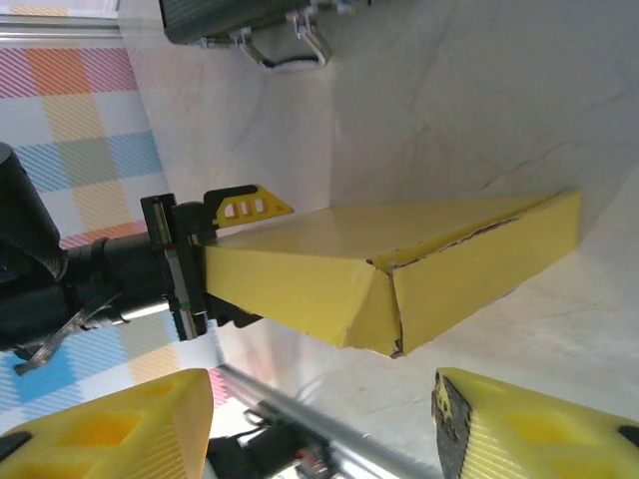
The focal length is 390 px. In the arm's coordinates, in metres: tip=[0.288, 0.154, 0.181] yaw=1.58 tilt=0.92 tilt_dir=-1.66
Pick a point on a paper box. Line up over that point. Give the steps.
Paper box: pixel (398, 274)
Spot straight below the gripper: (599, 231)
Offset right in the picture: about -0.015 m
Offset up in the picture: about 0.011 m, after correcting for the viewing angle (in raw pixels, the point is below the landing spot)
Picture right, in the arm's axes = (cos(yaw), sin(yaw)) = (cos(1.58), sin(1.58)) = (-0.009, 1.000)
Picture up, in the arm's axes = (-sin(yaw), cos(yaw)) = (-1.000, -0.009)
Move = offset right * picture right + offset up * picture up = -0.015 * (-0.009, 1.000) + 0.011 * (-1.000, -0.009) = (-0.011, -0.015) m
New position = tip + move = (0.288, 0.154) + (-0.011, -0.015) = (0.277, 0.139) m
Length of the move = sqrt((-0.011)^2 + (-0.015)^2) = 0.019 m
Already lined up (within 0.02 m)? 0.019 < 0.02, so yes
